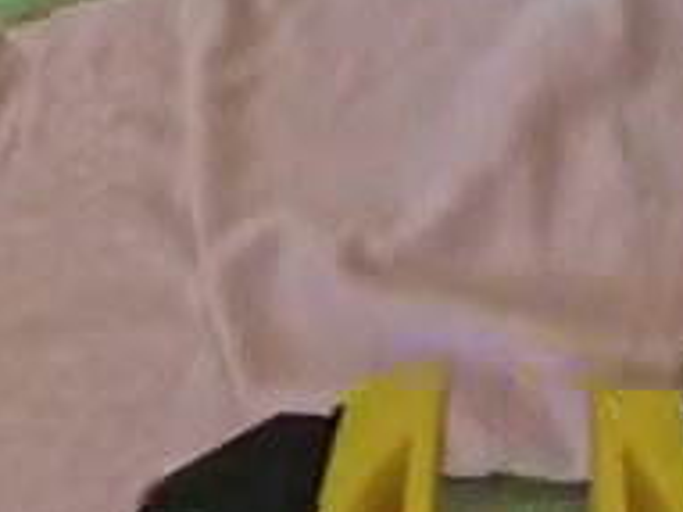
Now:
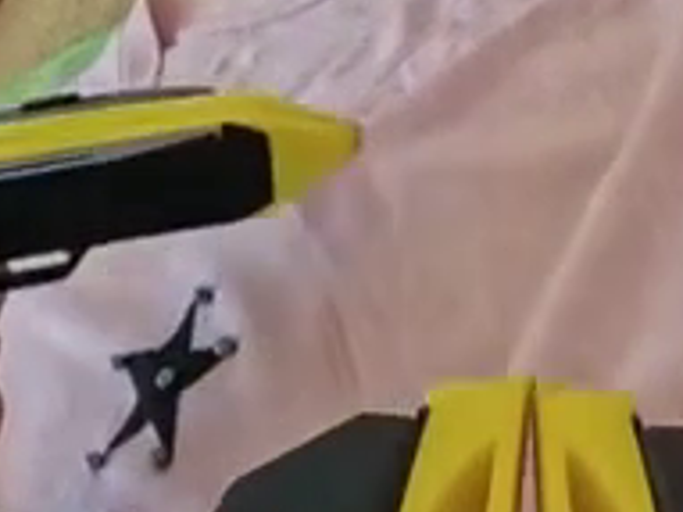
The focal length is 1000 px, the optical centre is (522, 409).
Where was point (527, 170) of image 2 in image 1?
out of view
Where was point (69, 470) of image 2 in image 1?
out of view
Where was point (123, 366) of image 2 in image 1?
out of view
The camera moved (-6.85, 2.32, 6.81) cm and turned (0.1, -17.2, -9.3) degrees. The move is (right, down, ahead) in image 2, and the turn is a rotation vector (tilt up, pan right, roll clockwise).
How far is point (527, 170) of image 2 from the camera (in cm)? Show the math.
Match in image 1: out of view, so can't triangulate
Estimated depth ≈ 25.9 cm
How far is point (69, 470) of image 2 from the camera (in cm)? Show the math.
Match in image 1: out of view, so can't triangulate
Estimated depth ≈ 31.1 cm
